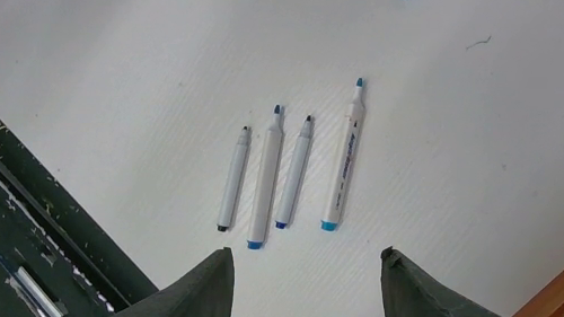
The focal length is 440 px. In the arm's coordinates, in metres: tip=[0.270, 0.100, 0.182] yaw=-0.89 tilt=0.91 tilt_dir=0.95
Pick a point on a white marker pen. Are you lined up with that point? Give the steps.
White marker pen: pixel (273, 135)
Where the gripper would land if lowered vertically: (388, 224)
Error right in the picture ≈ -0.084 m
Error up in the picture ≈ 0.066 m
Picture right, in the arm's axes = (cos(yaw), sin(yaw)) = (cos(-0.89), sin(-0.89)) = (0.629, -0.777)
Picture up, in the arm's axes = (-sin(yaw), cos(yaw)) = (0.777, 0.629)
Move = error right · picture right + error up · picture up = -0.084 · (0.629, -0.777) + 0.066 · (0.777, 0.629) = (-0.002, 0.107) m
New position = tip + move = (0.270, 0.100) + (-0.002, 0.107) = (0.268, 0.207) m
Distance to move = √((-0.002)² + 0.107²) = 0.107 m
Lined up (within 0.02 m)? 0.107 ≥ 0.02, so no
